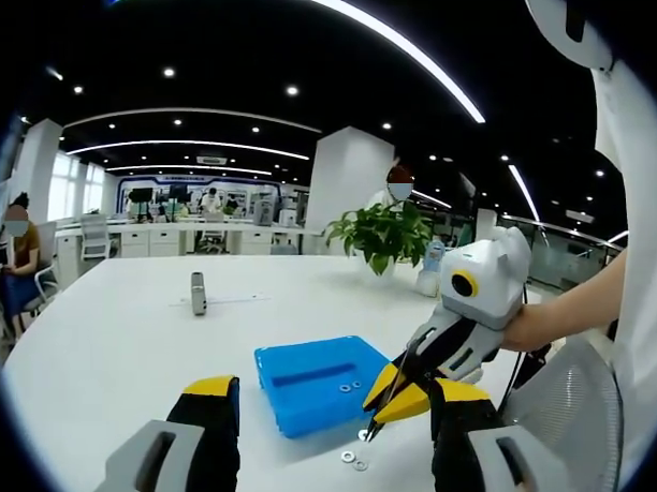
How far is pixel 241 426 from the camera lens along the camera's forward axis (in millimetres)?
180

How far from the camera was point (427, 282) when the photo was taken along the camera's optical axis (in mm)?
754

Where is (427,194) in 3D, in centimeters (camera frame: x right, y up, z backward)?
(222.3, 121.2, -470.2)

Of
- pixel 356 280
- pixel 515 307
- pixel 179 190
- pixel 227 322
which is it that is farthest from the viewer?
pixel 179 190

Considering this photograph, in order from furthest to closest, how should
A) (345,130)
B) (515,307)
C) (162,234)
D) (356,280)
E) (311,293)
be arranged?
1. (345,130)
2. (162,234)
3. (356,280)
4. (311,293)
5. (515,307)

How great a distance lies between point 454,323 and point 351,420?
0.559 feet

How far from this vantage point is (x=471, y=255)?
152 mm

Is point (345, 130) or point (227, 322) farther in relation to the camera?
point (345, 130)

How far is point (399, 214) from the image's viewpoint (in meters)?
0.769

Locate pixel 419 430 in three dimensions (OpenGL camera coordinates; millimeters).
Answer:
(110, -223, -191)

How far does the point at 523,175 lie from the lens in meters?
2.653

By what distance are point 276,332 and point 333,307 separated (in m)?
0.207

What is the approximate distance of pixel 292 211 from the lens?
340.7 centimetres

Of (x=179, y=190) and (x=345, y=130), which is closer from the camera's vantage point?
(x=345, y=130)

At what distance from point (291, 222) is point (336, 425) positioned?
328.1 cm

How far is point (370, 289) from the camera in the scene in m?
0.773

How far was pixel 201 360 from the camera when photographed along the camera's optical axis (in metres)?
0.280

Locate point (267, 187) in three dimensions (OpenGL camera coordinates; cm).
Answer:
(-146.1, 144.3, -521.6)

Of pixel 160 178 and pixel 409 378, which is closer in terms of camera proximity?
pixel 409 378

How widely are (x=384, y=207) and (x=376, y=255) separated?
0.190 metres

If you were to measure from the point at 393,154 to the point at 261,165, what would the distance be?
3162 mm

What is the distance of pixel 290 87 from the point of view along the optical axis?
246.8 centimetres

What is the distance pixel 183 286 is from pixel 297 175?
4978mm
